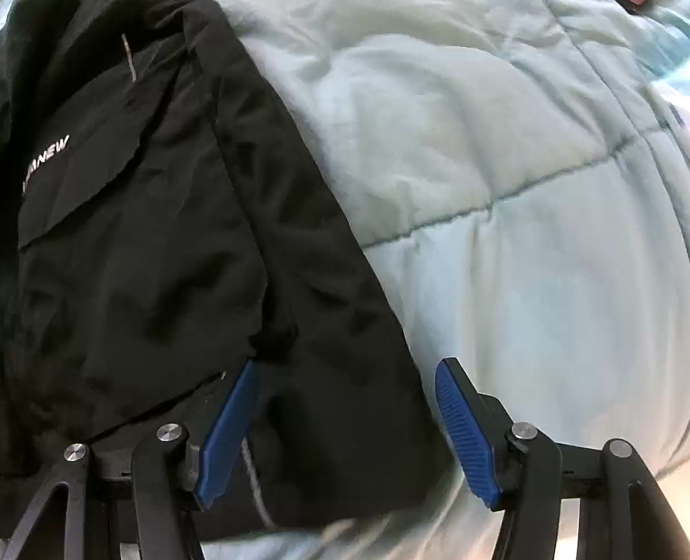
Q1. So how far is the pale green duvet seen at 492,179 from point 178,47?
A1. 199 mm

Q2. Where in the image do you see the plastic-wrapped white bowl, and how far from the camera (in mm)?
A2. This photo doesn't show any plastic-wrapped white bowl.

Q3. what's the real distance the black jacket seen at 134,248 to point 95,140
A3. 92 mm

